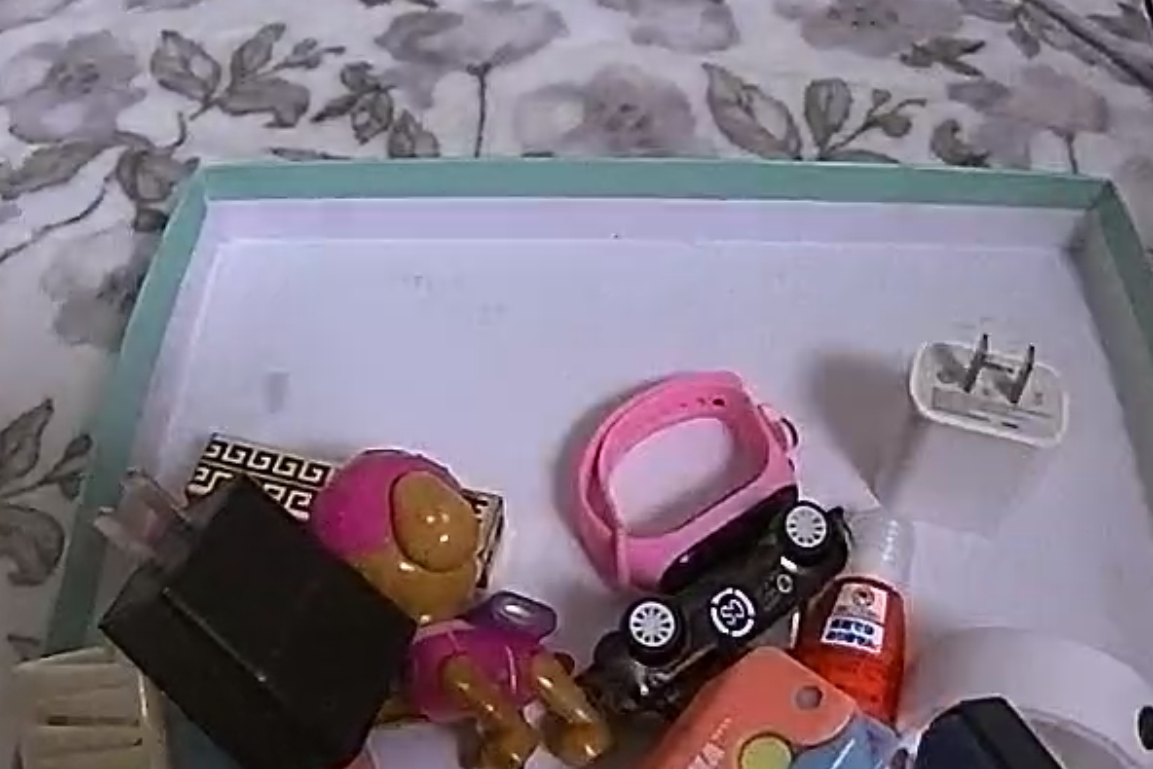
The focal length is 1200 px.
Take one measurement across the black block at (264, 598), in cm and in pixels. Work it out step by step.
Real span ≈ 4.4 cm
Edge pixels: (169, 701), (319, 540)
Apparent span = √((319 - 169)² + (701 - 540)²) = 220 px
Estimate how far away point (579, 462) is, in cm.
31.4
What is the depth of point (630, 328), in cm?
34.2
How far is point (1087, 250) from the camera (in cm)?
33.5
